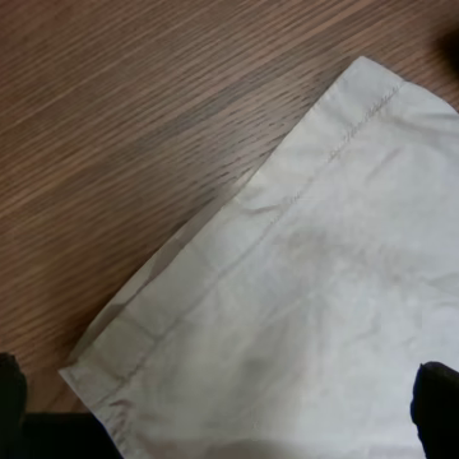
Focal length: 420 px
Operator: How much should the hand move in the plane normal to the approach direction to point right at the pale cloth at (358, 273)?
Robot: 8.2 centimeters to the right and 5.7 centimeters down
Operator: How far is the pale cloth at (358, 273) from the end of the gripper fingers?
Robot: 16.8 centimeters
